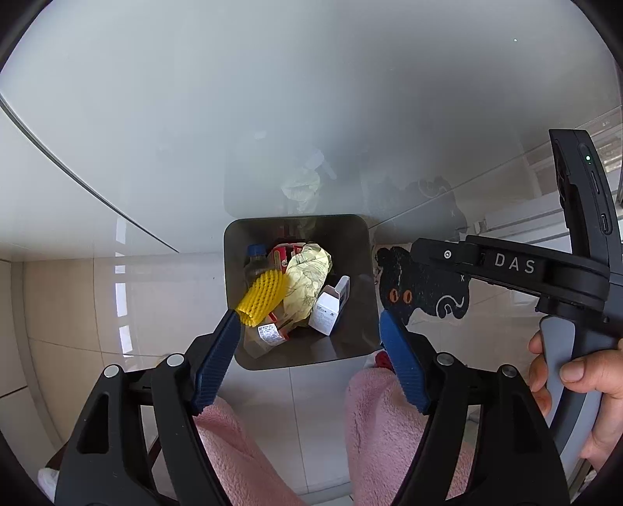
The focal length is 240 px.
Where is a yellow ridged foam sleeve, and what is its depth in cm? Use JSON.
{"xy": [267, 292], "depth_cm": 31.4}
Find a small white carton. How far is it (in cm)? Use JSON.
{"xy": [331, 299], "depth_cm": 35.5}
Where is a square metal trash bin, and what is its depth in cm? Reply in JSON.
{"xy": [342, 234], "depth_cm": 37.3}
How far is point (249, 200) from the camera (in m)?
0.244
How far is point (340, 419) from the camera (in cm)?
63.6
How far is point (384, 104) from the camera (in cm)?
11.0
